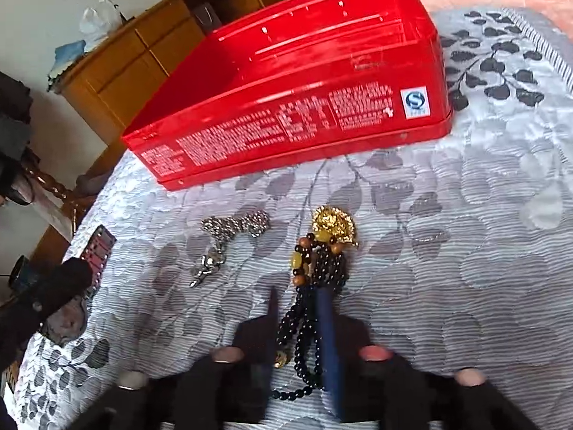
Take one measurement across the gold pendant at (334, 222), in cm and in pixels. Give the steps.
True span ≈ 2.5 cm
Edges: (312, 214), (355, 231)
Apparent span = √((355 - 312)² + (231 - 214)²) = 46 px
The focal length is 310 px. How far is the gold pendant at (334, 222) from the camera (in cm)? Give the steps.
Depth = focal length · true span / apparent span = 310 · 2.5 / 46 = 16.8 cm
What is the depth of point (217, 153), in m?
0.217
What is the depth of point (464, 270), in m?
0.125
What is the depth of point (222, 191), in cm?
23.5
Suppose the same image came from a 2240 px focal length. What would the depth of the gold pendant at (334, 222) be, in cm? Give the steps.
Depth = focal length · true span / apparent span = 2240 · 2.5 / 46 = 121.7 cm
